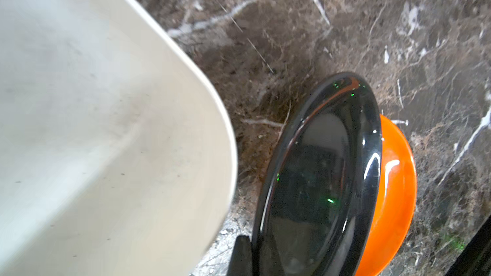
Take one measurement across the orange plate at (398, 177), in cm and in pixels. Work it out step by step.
True span ≈ 12.6 cm
Edge pixels: (376, 275), (402, 133)
Span in pixels = √((402 − 376)² + (275 − 133)²) = 144 px
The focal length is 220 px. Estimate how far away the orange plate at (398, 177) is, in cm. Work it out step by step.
Distance from the camera = focal length × true span / span in pixels = 220 × 12.6 / 144 = 19.2 cm
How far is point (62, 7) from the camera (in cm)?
12.8
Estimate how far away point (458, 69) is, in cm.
24.1
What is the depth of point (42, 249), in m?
0.135
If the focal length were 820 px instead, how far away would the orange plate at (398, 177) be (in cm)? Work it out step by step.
Distance from the camera = focal length × true span / span in pixels = 820 × 12.6 / 144 = 71.8 cm
